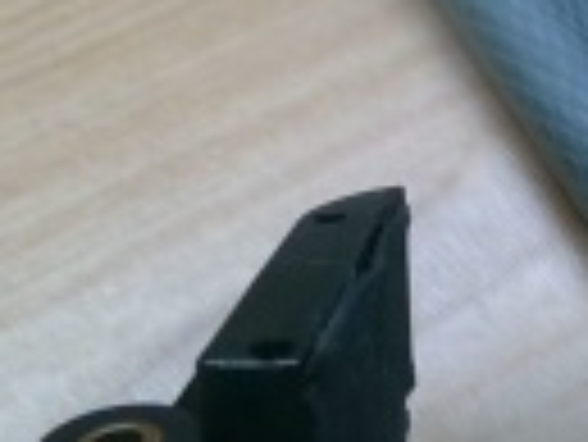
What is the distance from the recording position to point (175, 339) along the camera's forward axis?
13.2 cm

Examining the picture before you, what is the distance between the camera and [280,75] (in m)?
0.149

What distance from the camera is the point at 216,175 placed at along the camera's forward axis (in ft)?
0.468

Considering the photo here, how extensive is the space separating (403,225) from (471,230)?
37 millimetres

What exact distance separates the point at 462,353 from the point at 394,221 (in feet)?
0.120

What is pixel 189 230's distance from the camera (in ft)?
0.457

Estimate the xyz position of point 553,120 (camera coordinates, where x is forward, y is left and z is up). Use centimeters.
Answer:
(13.1, -3.5, 1.4)

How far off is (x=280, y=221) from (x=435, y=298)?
2.4 centimetres

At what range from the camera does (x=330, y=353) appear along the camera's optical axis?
0.074 meters

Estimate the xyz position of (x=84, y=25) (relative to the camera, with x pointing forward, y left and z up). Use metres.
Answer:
(0.158, 0.030, 0.029)

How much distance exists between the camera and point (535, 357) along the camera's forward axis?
12.2 cm

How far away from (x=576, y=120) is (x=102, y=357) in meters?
0.068

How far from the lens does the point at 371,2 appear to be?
0.500 feet

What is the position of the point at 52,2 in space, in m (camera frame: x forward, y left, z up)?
(0.161, 0.035, 0.033)

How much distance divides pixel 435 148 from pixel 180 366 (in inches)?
1.75

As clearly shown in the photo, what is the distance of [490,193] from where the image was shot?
0.440ft

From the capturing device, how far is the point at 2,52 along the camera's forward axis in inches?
6.21

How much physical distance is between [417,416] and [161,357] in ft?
0.108
